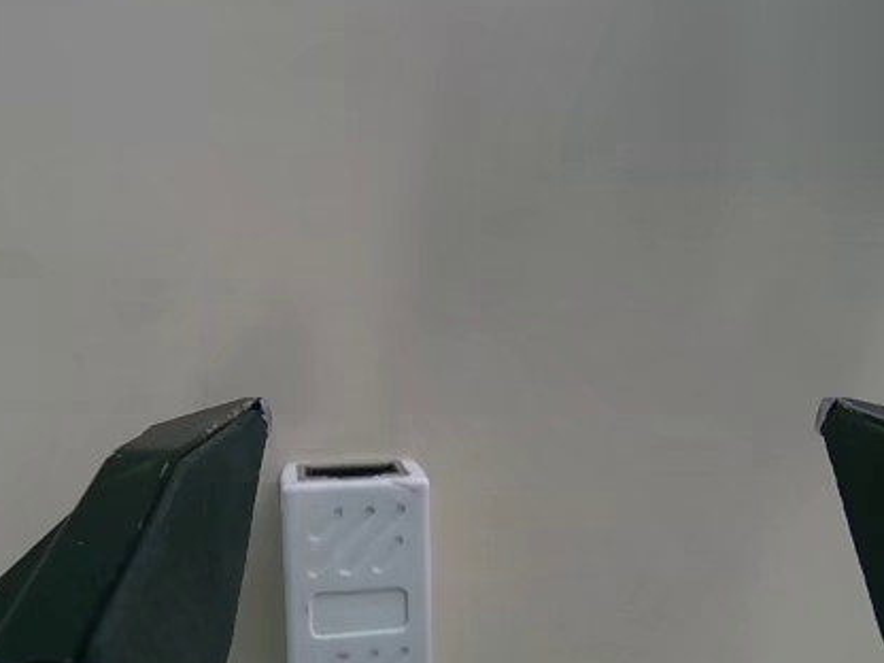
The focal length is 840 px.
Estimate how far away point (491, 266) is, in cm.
12.7
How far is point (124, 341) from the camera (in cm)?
11.6
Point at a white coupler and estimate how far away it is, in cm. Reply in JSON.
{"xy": [358, 600], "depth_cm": 11.8}
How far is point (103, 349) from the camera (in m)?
0.115
